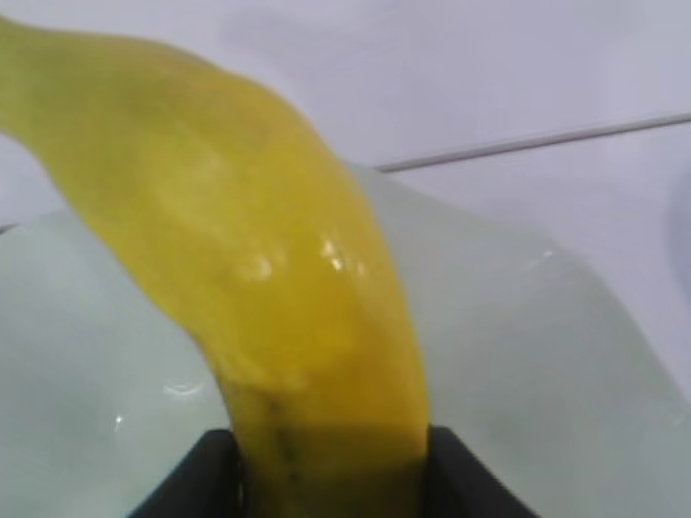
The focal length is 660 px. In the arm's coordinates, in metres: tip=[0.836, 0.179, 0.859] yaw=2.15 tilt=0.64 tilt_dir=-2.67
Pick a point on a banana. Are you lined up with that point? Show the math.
Banana: pixel (216, 196)
Spot straight below the gripper: (327, 476)
Error right in the image ~ -0.018 m
Error up in the image ~ 0.036 m
Image right, in the arm's axes = (cos(yaw), sin(yaw)) = (cos(2.15), sin(2.15)) = (-0.547, 0.837)
Image up, in the arm's axes = (-sin(yaw), cos(yaw)) = (-0.837, -0.547)
Move = error right * image right + error up * image up = -0.018 * (-0.547, 0.837) + 0.036 * (-0.837, -0.547) = (-0.020, -0.035) m
New position = tip + move = (0.836, 0.179) + (-0.020, -0.035) = (0.816, 0.144) m
Length of the move = sqrt((-0.020)**2 + (-0.035)**2) = 0.040 m
Lined up (within 0.02 m)? 0.040 >= 0.02, so no
